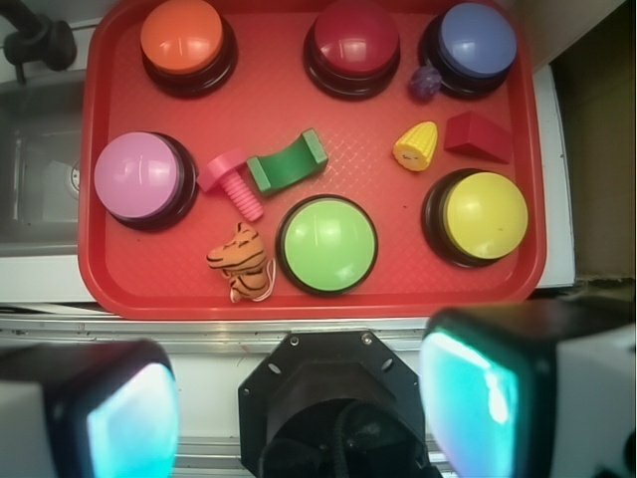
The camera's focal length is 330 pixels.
Estimate how far from the lens the pink screw toy is. Use m. -> 0.259 metres
Where along the depth axis is the green block, counting from the camera (m)? -> 0.267 metres
